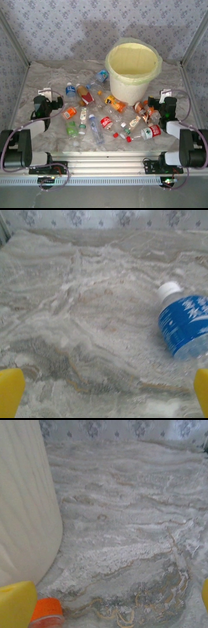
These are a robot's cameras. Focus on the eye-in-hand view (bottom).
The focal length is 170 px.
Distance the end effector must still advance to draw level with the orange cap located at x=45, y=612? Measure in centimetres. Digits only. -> 2.8
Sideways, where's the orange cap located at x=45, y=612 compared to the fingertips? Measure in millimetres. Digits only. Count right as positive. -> -62
